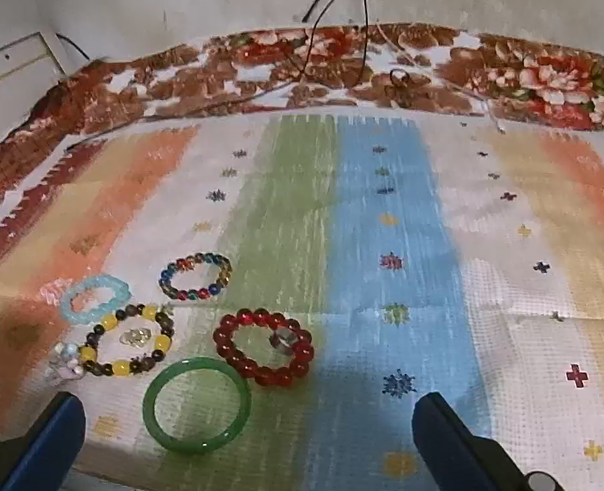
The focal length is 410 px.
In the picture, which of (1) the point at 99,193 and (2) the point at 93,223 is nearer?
(2) the point at 93,223

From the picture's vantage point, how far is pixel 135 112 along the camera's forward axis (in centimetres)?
75.9

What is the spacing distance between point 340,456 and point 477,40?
89.3cm

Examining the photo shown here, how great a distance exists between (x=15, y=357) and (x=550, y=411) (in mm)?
426

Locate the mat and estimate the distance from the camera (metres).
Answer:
(549, 320), 0.281 metres

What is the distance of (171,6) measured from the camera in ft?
3.121

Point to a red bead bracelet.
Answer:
(262, 348)

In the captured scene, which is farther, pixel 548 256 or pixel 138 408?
pixel 548 256

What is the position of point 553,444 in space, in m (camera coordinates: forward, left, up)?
(0.201, -0.166, -0.119)

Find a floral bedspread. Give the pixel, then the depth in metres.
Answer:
(542, 76), 0.699 metres

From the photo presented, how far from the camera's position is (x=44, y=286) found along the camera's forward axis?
361mm

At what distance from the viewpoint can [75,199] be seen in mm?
504

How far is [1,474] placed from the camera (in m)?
0.055

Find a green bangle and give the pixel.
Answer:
(196,405)

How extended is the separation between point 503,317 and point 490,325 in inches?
0.57

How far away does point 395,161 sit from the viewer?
502 millimetres

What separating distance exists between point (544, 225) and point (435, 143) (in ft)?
0.692

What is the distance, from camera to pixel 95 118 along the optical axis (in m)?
0.766

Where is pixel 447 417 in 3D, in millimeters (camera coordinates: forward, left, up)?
(94, -39, -43)

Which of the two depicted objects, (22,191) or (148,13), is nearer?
(22,191)

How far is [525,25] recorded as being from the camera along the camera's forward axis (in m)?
0.800
